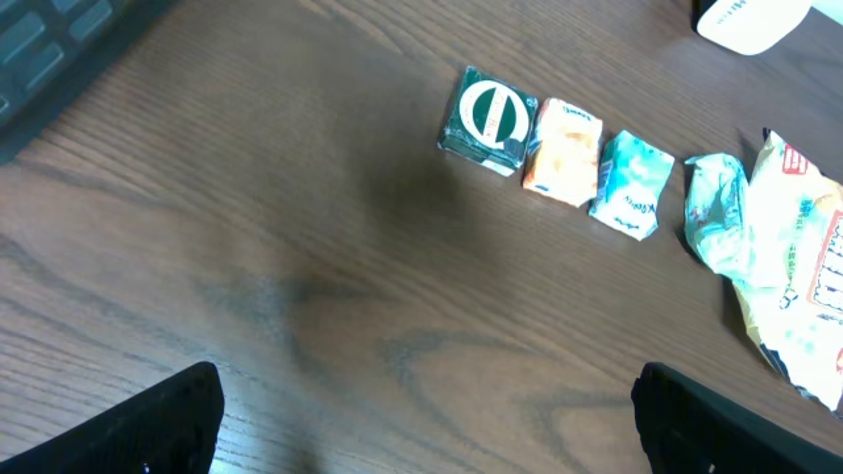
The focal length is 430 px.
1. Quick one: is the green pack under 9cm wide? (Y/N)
Y
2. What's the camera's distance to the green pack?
I'd say 30.8cm.
